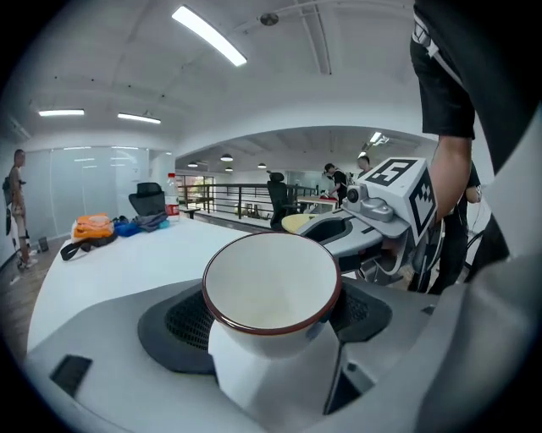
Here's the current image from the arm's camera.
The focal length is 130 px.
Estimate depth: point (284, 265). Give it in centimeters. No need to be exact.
roughly 7 centimeters
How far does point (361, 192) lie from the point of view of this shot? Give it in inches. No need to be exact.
roughly 5 inches
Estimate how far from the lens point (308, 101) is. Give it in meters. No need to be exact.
roughly 2.00 meters
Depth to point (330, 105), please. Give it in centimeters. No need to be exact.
roughly 186 centimeters
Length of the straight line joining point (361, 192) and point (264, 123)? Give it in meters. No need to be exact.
roughly 3.13 meters
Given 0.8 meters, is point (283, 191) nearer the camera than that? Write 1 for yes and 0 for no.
0
